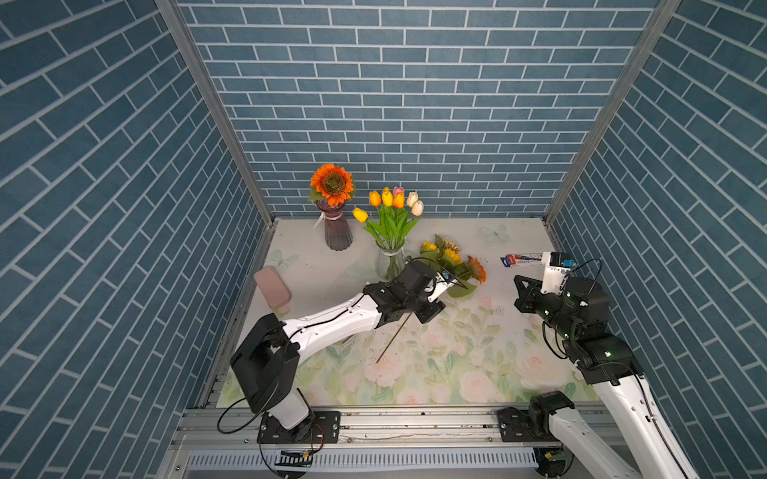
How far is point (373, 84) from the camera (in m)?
0.855
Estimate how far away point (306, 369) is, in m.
0.849
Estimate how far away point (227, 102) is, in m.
0.895
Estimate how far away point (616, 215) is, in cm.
89.8
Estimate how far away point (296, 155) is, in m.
1.038
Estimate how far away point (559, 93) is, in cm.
87.7
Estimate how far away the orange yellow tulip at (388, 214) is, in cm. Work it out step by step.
True size ≈ 18.2 cm
Opposite edges: (386, 186), (391, 243)
Size in the image = sqrt((391 - 386)^2 + (243 - 186)^2) = 57 px
Focal length ≈ 290 px
Distance = focal length * true size / size in the image = 290 * 18.2 / 57 = 92.6 cm
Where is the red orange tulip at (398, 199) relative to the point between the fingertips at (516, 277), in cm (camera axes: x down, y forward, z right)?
-21.1, 11.8, -29.3
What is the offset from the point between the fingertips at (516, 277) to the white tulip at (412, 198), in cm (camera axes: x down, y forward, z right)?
-21.7, 13.9, -25.2
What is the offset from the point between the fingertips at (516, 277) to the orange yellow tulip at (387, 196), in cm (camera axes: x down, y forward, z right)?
-22.2, 13.6, -32.3
